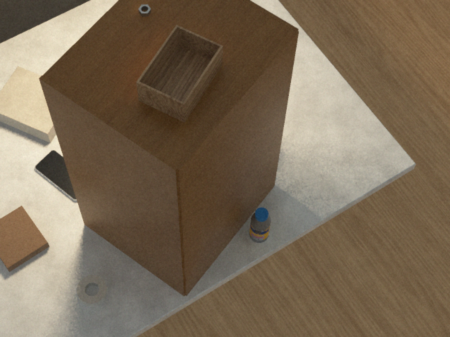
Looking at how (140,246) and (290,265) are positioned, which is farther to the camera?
(290,265)

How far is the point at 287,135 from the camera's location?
2151 millimetres

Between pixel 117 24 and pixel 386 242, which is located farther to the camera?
pixel 386 242

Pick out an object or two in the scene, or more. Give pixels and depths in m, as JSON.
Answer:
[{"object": "bin", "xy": [180, 73], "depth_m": 1.485}]

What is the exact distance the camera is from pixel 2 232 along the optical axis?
1.989 metres

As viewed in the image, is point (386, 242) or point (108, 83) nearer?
point (108, 83)

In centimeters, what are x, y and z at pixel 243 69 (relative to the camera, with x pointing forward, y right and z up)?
(149.5, 3.2, 17.2)

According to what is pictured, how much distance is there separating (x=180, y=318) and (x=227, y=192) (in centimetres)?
98.0

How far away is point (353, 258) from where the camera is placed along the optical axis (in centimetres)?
272.1

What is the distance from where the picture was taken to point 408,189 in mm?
2838

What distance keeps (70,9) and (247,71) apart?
3.195 ft

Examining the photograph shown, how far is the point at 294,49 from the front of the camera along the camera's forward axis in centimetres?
157.3

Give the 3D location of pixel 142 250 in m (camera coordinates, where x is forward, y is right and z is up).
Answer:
(1.880, -0.180, -0.179)

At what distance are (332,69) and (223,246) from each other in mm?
580

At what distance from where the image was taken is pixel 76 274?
1970mm

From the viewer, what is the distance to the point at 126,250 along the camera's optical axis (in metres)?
1.966

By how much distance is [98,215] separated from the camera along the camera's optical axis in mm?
1893

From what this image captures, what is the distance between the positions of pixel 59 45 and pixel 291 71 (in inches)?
33.44
